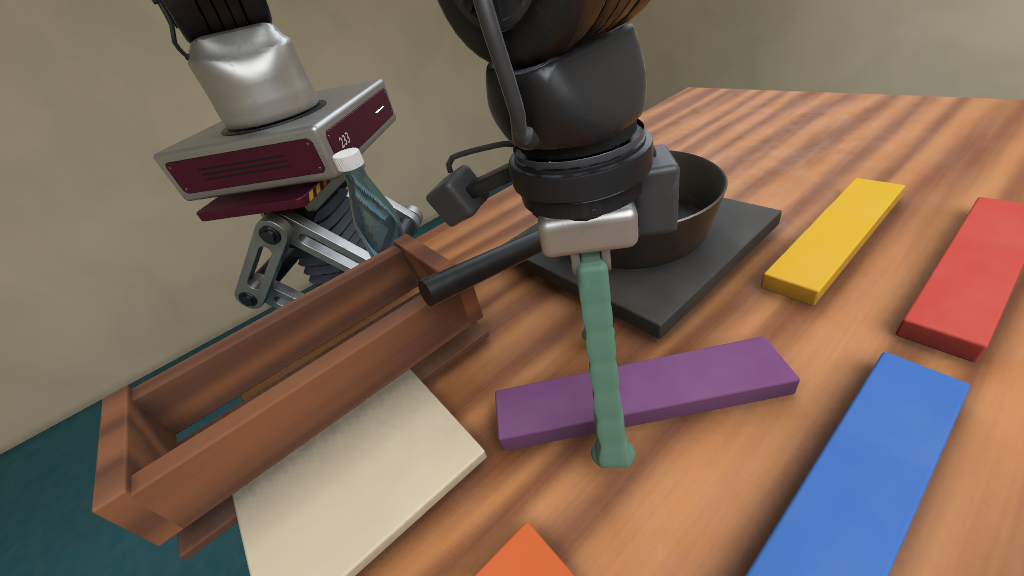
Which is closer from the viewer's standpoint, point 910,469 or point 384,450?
point 910,469

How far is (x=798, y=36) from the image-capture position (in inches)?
80.42

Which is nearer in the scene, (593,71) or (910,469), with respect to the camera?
(593,71)

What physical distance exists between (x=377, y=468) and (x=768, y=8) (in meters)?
2.774

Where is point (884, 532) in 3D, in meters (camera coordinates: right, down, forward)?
(0.193, 0.127, 0.207)

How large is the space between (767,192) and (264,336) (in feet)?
1.929

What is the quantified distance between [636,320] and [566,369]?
7.6 cm

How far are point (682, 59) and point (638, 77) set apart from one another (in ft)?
9.516

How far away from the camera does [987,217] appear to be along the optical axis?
370 mm

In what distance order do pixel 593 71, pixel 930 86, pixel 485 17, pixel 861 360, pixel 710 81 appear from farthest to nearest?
pixel 710 81, pixel 930 86, pixel 861 360, pixel 593 71, pixel 485 17

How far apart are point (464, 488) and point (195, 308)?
2.096 meters

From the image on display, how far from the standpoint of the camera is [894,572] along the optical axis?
0.208 meters

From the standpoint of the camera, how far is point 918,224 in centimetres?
40.7

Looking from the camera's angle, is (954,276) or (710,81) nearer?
(954,276)

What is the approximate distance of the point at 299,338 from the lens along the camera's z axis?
0.380m

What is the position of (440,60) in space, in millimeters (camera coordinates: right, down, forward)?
(-379, -1206, 2124)

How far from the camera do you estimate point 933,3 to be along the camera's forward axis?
5.446ft

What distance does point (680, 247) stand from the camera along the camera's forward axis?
37.8 centimetres

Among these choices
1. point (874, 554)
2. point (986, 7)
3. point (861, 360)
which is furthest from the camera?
point (986, 7)

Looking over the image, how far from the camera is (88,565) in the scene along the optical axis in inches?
45.54

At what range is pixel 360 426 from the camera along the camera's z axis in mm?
331

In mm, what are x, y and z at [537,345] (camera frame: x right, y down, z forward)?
(24, 55, 382)

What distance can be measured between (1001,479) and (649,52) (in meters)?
3.024
